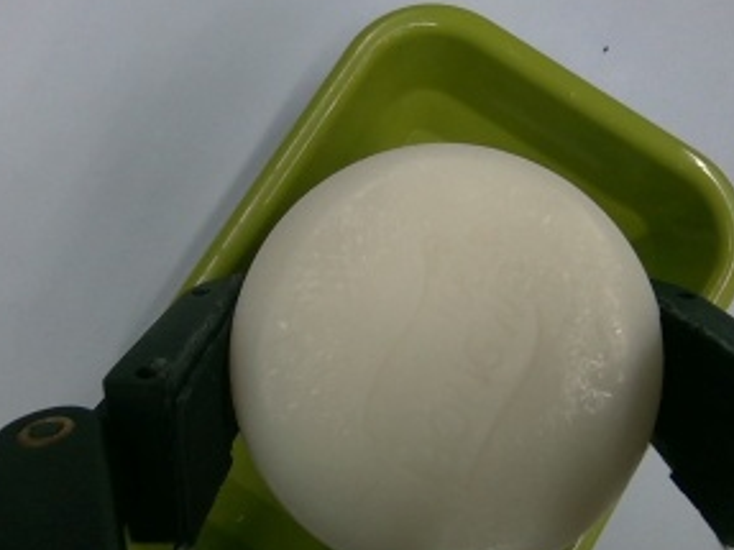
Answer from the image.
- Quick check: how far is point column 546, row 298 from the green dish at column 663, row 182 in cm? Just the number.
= 6.5
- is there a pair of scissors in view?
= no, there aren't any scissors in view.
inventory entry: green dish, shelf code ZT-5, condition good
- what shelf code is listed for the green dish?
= the shelf code listed is ZT-5.
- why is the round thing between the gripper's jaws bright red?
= it's not red, it's off-white
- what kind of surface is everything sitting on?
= it's a plain, pale whitish surface.
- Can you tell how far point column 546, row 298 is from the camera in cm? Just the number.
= 7.5
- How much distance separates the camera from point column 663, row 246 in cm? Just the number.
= 12.8
